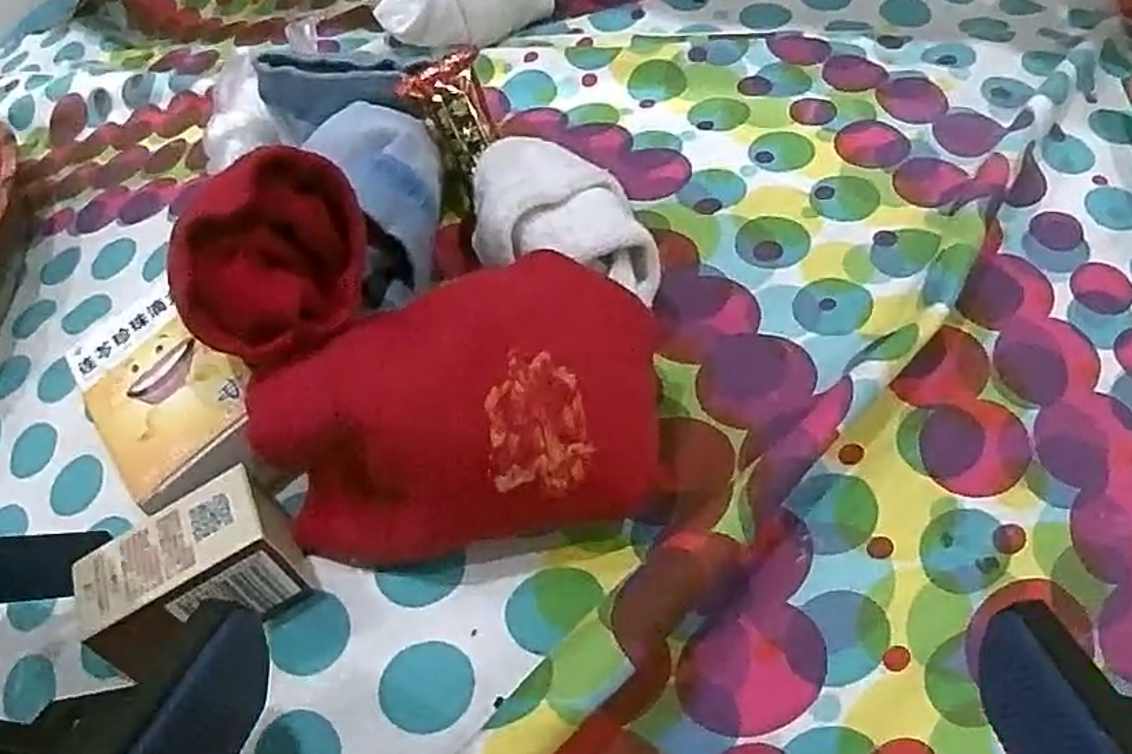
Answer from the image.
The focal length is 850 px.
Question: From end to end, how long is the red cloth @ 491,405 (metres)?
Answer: 0.101 m

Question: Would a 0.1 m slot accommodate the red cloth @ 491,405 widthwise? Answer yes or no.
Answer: yes

